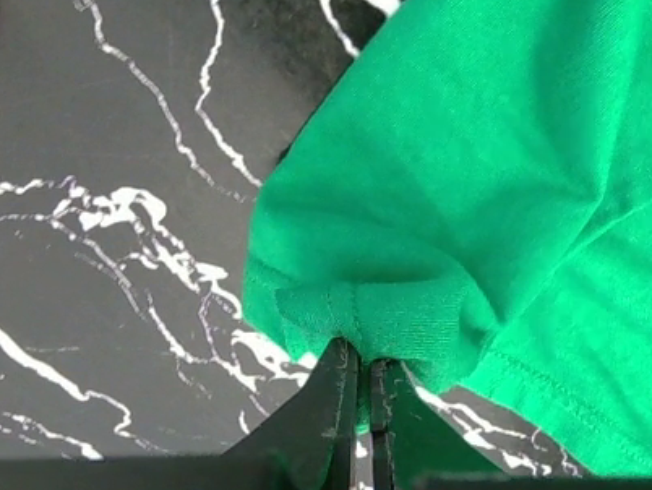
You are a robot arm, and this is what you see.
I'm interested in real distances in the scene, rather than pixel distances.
[request] Pixel x=450, y=414 and pixel x=137, y=192: distance?
[reply] 14.2 cm.
[request] Which one is closer to the lens, pixel x=137, y=192 or pixel x=493, y=64, in this image?
[reply] Pixel x=493, y=64.
[request] what depth is pixel x=432, y=146 at
[reply] 17.4 cm.
[request] From the camera, how far is pixel x=587, y=352?
[reply] 20.1 cm.
[request] What distance separates pixel x=450, y=414 from the camera?
[reply] 9.5 cm.
[request] does pixel x=115, y=354 sit further than 40 cm away from the lens
(Y/N)
[reply] N.
